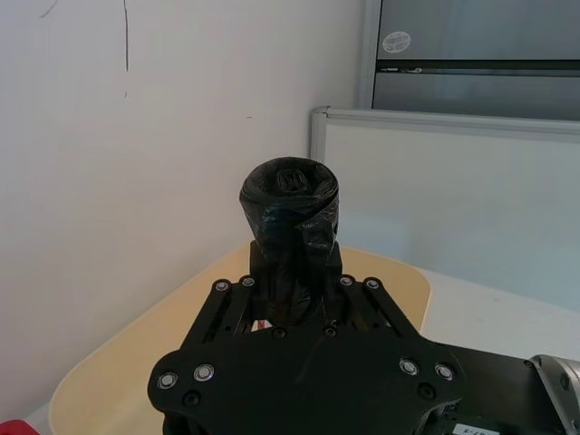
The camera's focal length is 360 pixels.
Give me the depth of pixel column 323, row 102. Report lengths in m. Answer in JSON. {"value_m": 0.730}
Give me the depth of pixel column 91, row 404. Report lengths in m. Answer in JSON. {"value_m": 0.323}
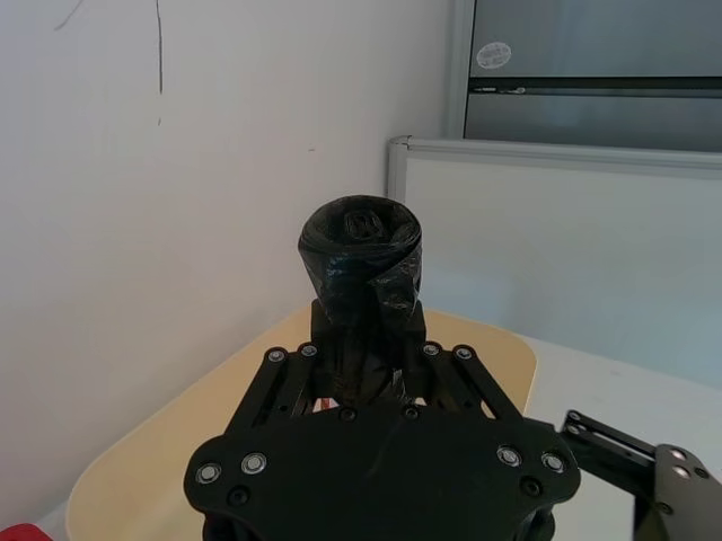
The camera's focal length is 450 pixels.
Give me the depth of pixel column 26, row 207. Report lengths in m. Answer in JSON. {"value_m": 0.293}
Give me the depth of pixel column 693, row 25. Report lengths in m. Answer in JSON. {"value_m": 0.738}
